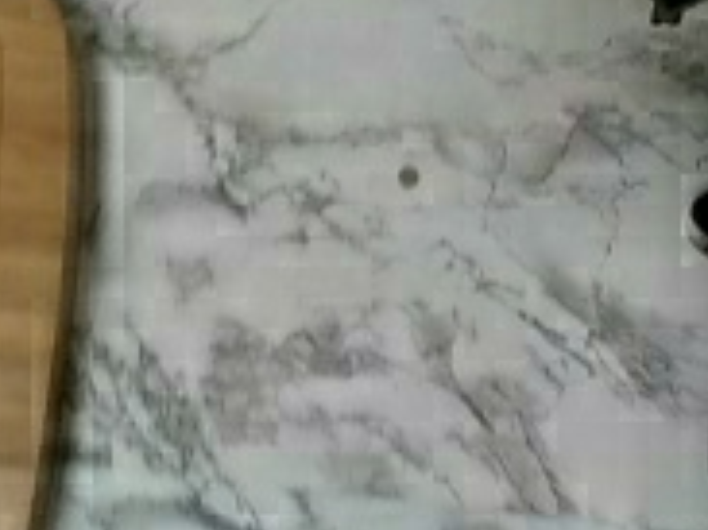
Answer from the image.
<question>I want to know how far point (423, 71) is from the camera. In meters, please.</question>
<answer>Approx. 0.338 meters</answer>
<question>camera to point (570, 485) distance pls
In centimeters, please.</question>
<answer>Approx. 31.3 centimeters</answer>
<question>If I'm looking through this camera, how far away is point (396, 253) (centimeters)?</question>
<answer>Approx. 32.6 centimeters</answer>
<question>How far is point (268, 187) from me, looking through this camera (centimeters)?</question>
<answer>Approx. 32.8 centimeters</answer>
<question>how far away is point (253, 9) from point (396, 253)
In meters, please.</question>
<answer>Approx. 0.080 meters</answer>
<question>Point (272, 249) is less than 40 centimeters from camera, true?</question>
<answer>Yes</answer>
